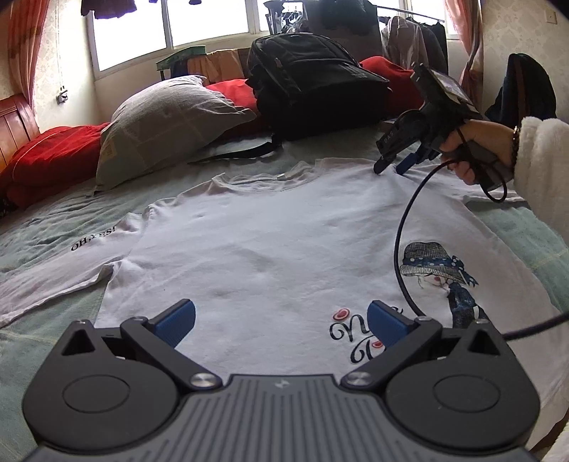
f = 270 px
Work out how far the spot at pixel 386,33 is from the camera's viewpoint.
about 56.6 in

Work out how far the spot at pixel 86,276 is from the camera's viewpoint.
about 10.8 in

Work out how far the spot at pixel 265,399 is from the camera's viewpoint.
about 2.1 in

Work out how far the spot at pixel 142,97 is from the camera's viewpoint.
about 27.5 in

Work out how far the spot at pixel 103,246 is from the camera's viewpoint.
about 13.1 in

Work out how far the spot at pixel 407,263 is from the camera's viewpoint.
about 9.5 in

